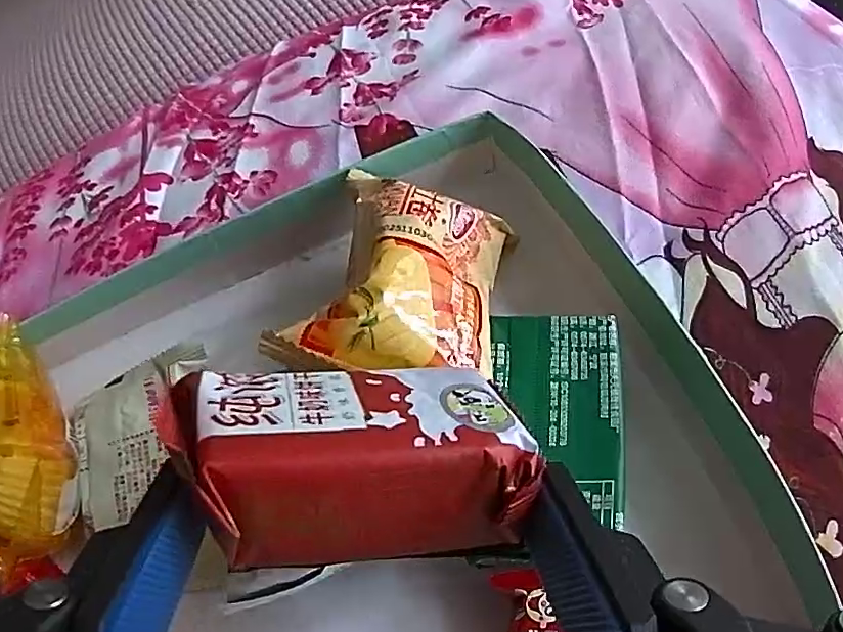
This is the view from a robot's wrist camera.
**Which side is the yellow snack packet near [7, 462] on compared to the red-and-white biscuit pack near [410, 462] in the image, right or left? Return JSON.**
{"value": "left"}

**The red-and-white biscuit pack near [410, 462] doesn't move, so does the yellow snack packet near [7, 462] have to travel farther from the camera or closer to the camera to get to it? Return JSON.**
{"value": "closer"}

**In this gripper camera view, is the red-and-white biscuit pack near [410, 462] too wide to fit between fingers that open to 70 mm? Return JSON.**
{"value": false}

